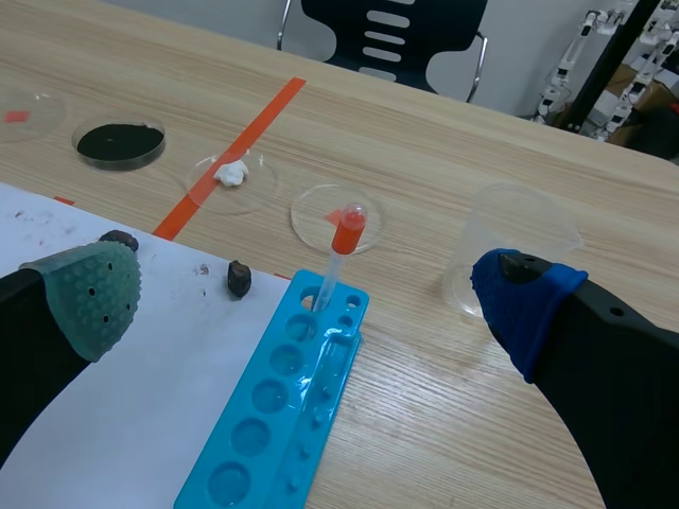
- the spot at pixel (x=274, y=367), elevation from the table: 2.8 inches
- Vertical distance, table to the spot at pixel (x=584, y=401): 8.7 inches
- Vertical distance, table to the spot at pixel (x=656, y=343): 9.6 inches
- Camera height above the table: 11.6 inches
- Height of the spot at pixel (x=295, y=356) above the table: 2.9 inches
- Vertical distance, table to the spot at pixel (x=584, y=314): 9.2 inches
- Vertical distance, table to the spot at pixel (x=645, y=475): 9.0 inches
